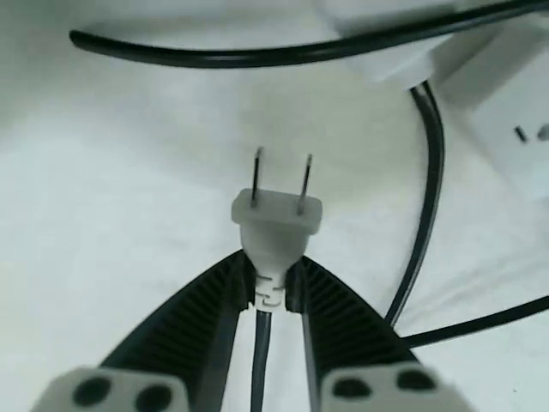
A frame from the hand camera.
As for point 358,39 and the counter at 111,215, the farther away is the counter at 111,215.
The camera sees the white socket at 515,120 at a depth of 11.7 cm.
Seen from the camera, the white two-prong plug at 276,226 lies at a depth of 11.8 cm.
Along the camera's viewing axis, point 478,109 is 11.5 cm out.
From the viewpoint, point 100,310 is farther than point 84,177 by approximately 3.1 cm.
